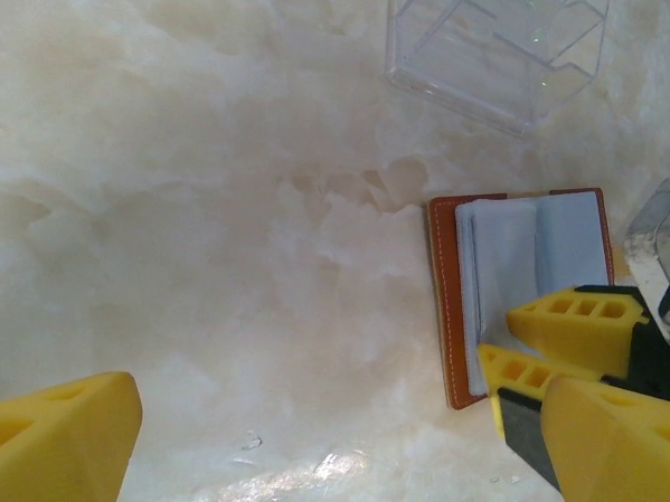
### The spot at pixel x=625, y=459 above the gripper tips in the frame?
No.

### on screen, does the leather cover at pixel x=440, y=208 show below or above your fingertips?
The leather cover at pixel x=440, y=208 appears above the fingertips in the image.

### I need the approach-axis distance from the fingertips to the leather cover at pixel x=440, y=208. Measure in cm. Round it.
About 13 centimetres, forward only.

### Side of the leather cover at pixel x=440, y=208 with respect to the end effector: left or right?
Right!

